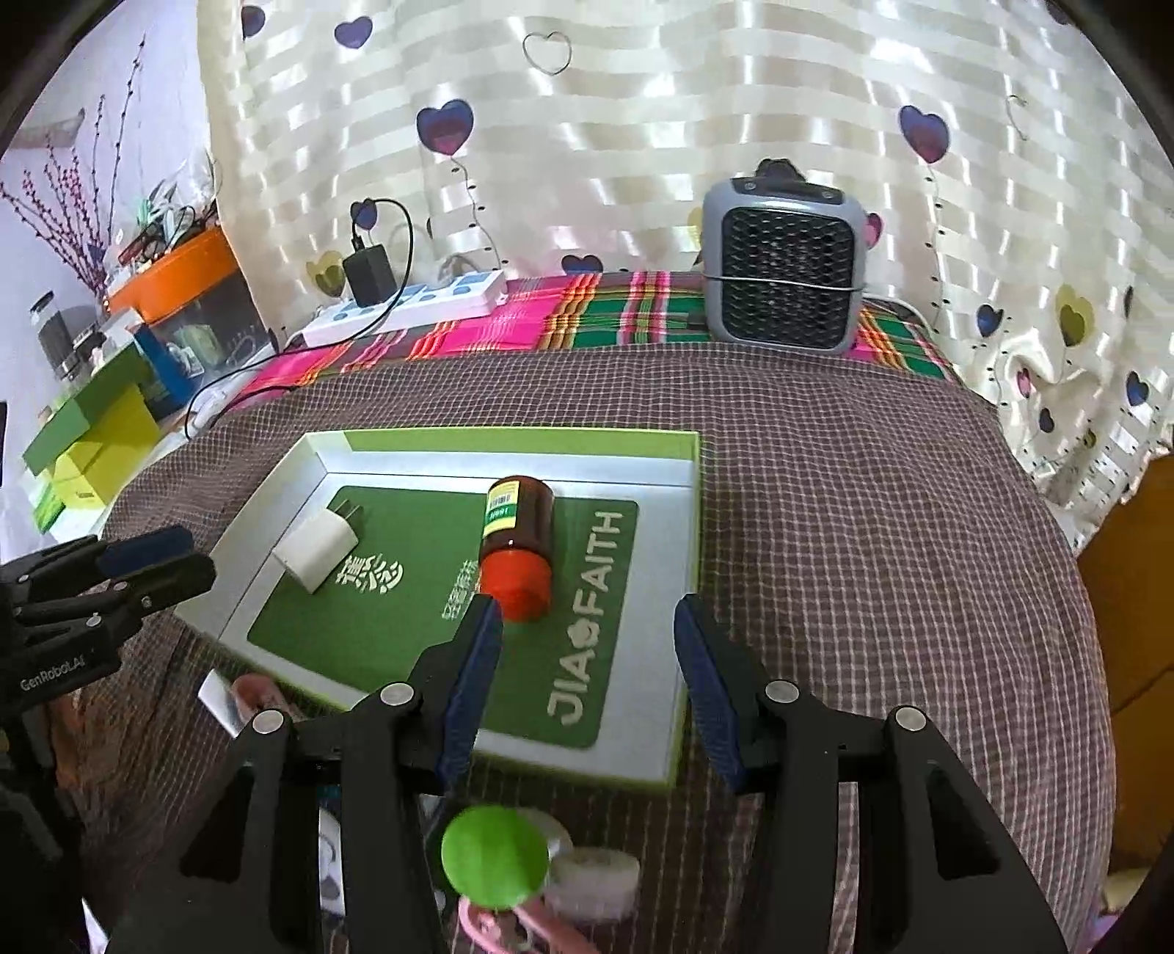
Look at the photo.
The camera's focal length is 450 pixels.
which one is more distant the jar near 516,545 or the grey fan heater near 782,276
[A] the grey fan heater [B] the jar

[A]

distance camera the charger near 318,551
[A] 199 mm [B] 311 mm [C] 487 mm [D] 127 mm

[A]

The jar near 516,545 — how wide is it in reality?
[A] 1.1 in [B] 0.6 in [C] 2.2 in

[A]

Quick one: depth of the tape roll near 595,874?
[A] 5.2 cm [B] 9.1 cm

[B]

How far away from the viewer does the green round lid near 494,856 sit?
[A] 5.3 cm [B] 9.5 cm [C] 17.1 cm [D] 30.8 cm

[B]

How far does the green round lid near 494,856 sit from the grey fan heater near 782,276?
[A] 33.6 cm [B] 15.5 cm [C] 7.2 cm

[A]

